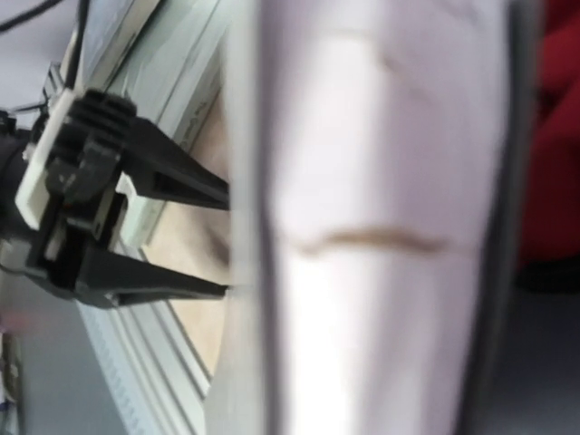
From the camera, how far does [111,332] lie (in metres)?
0.404

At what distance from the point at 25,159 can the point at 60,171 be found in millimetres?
82

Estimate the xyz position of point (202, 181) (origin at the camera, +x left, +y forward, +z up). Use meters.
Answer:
(0.046, 0.255, 0.020)

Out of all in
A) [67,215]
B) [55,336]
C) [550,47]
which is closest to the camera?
[550,47]

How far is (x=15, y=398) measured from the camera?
0.660 m

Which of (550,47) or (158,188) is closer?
(550,47)

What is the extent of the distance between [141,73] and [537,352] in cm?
34.0

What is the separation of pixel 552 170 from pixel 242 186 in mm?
200

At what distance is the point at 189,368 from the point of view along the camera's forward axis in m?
0.314

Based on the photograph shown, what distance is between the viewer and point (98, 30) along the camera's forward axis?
0.398 meters

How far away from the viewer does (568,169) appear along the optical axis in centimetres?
11.0

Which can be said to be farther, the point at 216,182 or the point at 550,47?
the point at 216,182

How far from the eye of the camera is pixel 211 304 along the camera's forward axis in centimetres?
30.0

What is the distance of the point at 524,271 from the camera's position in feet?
0.443

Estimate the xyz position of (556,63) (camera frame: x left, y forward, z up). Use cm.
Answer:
(-8.3, 12.5, 4.7)

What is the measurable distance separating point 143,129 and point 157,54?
0.129m

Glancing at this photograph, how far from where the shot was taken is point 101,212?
23.1 cm

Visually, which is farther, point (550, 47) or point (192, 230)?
point (192, 230)

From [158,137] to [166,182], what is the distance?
0.128ft

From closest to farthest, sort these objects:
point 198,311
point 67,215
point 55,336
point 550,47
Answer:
point 550,47
point 67,215
point 198,311
point 55,336

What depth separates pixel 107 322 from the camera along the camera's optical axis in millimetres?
412

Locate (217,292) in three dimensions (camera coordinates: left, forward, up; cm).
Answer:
(3.7, 24.9, -4.1)
